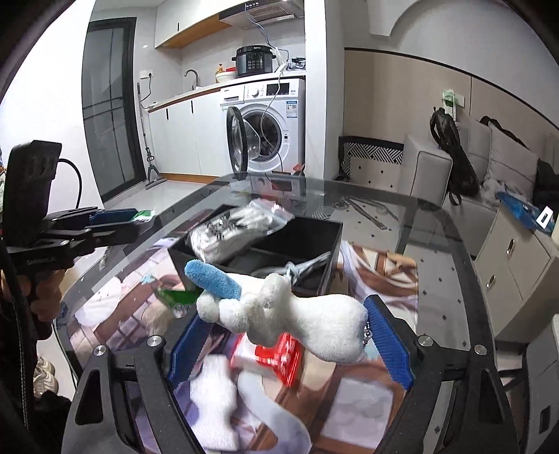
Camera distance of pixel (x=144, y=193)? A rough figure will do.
~181 cm.
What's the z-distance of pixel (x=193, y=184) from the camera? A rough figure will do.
~188 cm.
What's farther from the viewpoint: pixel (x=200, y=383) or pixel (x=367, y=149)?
Pixel (x=367, y=149).
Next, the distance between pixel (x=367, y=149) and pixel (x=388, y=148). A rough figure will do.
~18 cm.
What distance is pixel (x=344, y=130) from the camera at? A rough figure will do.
~157 cm.
